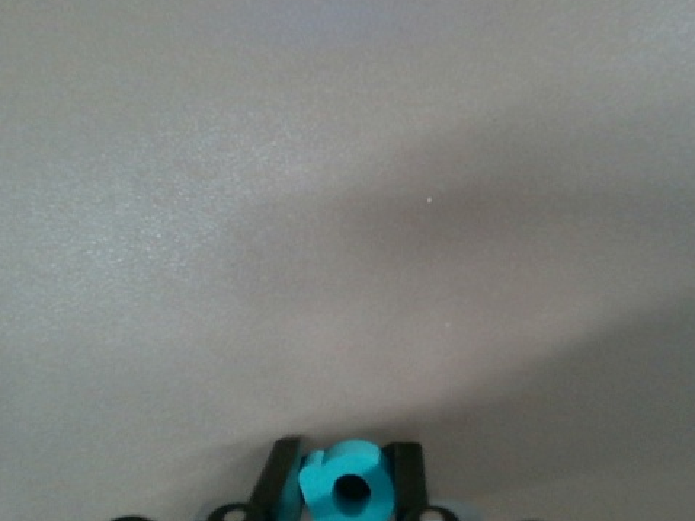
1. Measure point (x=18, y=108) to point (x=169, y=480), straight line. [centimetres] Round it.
11 centimeters
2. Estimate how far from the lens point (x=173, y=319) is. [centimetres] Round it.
16 centimeters
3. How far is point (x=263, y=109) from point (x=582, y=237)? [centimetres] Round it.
9 centimeters
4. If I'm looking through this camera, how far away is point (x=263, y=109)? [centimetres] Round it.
15 centimeters
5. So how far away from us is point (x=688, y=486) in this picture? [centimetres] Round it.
15 centimeters
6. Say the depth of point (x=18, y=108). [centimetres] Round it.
16 centimeters
